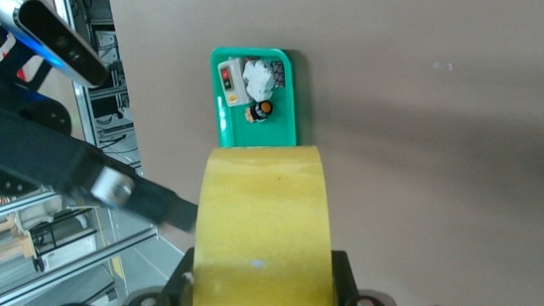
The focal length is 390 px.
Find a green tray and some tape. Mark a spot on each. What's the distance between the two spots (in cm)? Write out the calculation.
Green tray: at (276, 131), depth ≈ 82.5 cm
Tape: at (263, 272), depth ≈ 13.2 cm
Gap in the image plane ≈ 5.5 cm
Depth gap = 82.5 − 13.2 = 69.3 cm
Straight-line distance = √(gap in the image plane² + depth gap²) = √(5.5² + 69.3²) = 69.5 cm
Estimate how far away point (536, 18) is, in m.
0.456
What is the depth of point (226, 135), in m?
0.929
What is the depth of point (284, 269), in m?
0.132
